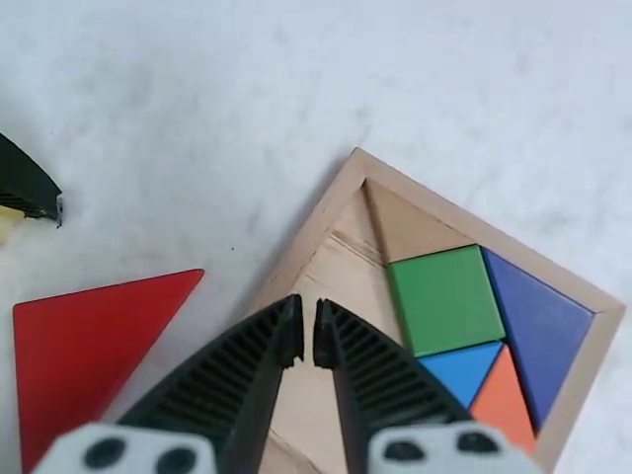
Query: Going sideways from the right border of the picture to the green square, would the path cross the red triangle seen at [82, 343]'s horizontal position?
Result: no
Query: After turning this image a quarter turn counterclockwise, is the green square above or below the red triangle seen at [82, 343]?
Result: above
